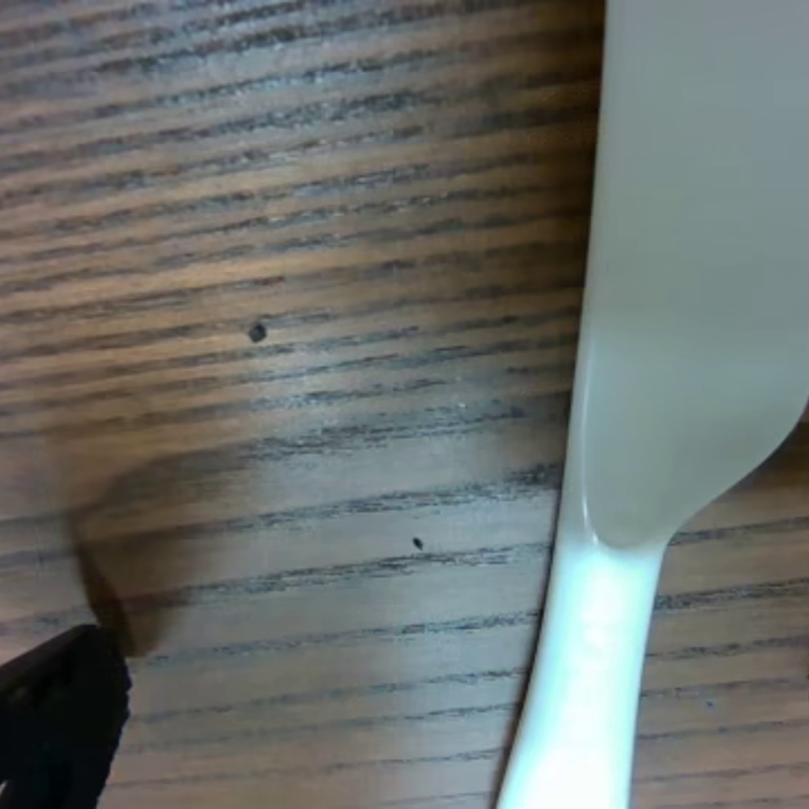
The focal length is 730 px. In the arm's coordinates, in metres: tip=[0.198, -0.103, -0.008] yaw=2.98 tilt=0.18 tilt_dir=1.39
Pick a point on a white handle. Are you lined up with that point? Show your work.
White handle: at (567, 771)
Spot straight below the gripper: (457, 649)
Gap right in the image ≈ 0.016 m
Gap up in the image ≈ -0.024 m
Image right, in the arm's axes = (cos(yaw), sin(yaw)) = (cos(2.98), sin(2.98)) = (-0.987, 0.161)
Image up, in the arm's axes = (-sin(yaw), cos(yaw)) = (-0.161, -0.987)
Move = gap right × image right + gap up × image up = 0.016 × (-0.987, 0.161) + (-0.024) × (-0.161, -0.987) = (-0.012, 0.026) m
Goal = tip + move = (0.198, -0.103) + (-0.012, 0.026) = (0.186, -0.077) m
Length of the move = √((-0.012)² + 0.026²) = 0.029 m
Lined up (within 0.02 m)? 0.029 ≥ 0.02, so no
